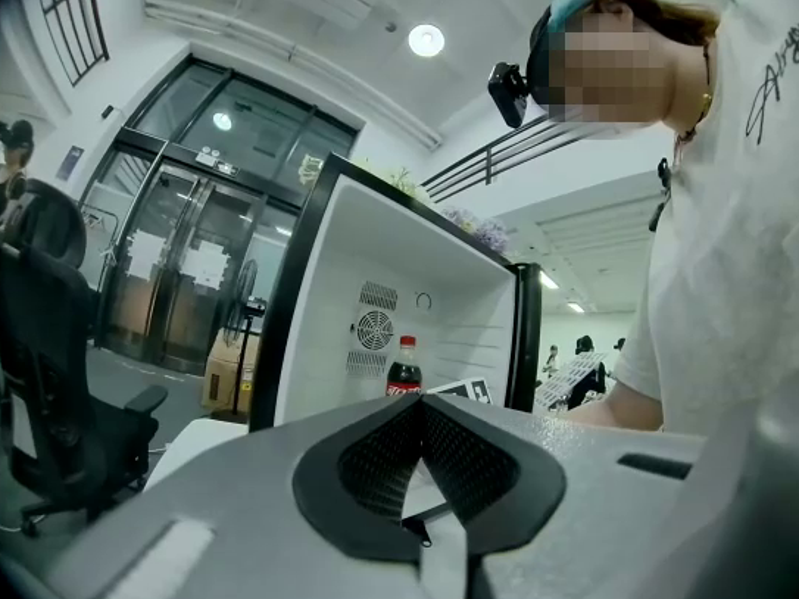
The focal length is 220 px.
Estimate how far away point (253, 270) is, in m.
2.523
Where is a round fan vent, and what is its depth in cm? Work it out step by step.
Location: (374, 328)
Opposite edges: (374, 311), (374, 349)
Apparent size = 349 - 311 = 38 px
Actual size ≈ 8.0 cm
Depth = focal length · actual size / apparent size = 220 · 8.0 / 38 = 46.3 cm
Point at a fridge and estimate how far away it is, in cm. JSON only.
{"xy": [374, 268], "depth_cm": 46.1}
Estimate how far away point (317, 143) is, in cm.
321.0
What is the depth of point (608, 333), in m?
4.438
